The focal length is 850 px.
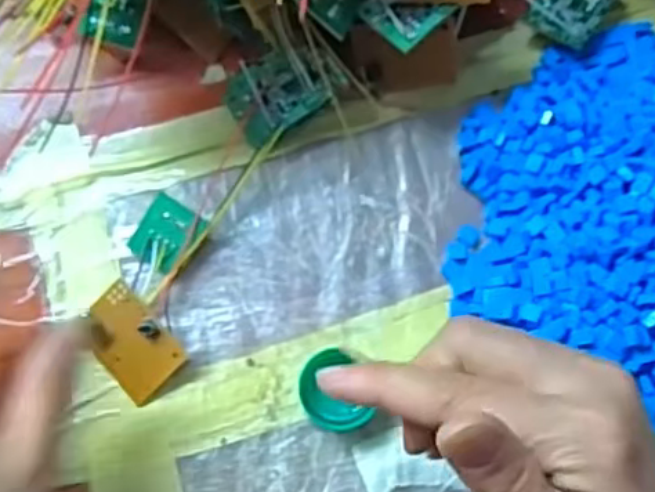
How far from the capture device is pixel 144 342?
341mm

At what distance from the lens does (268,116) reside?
363 mm

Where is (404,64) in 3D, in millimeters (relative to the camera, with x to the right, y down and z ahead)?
(33, -79, 374)

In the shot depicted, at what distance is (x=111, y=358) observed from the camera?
0.344 meters

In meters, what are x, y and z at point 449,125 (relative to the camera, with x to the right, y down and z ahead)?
(0.054, -0.054, 0.382)

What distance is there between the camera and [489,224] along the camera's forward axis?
0.366 metres

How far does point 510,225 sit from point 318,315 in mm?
90

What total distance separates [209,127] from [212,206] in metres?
0.037

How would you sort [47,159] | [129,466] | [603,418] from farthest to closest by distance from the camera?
[47,159] > [129,466] > [603,418]

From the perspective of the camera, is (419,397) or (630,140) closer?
(419,397)

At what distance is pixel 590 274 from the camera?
347mm

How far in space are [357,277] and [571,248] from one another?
0.088m

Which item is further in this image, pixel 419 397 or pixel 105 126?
pixel 105 126

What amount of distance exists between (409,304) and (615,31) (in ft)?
0.521

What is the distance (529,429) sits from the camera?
0.784 feet

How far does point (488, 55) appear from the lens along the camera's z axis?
1.276ft

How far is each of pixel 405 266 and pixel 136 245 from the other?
4.47 inches

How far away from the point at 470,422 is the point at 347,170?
0.567 ft

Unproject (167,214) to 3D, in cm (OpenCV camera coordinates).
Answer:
(-6.6, -1.3, 35.4)

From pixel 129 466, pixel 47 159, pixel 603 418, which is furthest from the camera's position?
pixel 47 159

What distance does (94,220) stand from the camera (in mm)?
363

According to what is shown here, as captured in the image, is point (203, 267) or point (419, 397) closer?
point (419, 397)

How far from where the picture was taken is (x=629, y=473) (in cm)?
23.7
